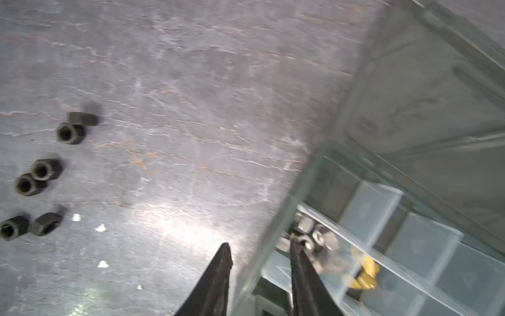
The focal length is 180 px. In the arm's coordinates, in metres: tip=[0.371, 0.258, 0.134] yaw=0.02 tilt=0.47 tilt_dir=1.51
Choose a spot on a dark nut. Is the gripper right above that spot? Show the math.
Dark nut: at (48, 222)
Going straight down, the gripper lands at: (256, 200)
Error right in the image ≈ -0.222 m
Error up in the image ≈ -0.017 m
Image right, in the arm's axes = (cos(yaw), sin(yaw)) = (cos(0.02), sin(0.02)) = (1.000, 0.020)
Image up, in the arm's axes = (-sin(yaw), cos(yaw)) = (-0.020, 1.000)
Move = error right × image right + error up × image up = -0.222 × (1.000, 0.020) + (-0.017) × (-0.020, 1.000) = (-0.222, -0.021) m
Goal = tip + move = (0.371, 0.258) + (-0.222, -0.021) = (0.149, 0.237) m
Distance to move = √((-0.222)² + (-0.021)²) = 0.223 m
Lined up (within 0.02 m)? 0.223 ≥ 0.02, so no
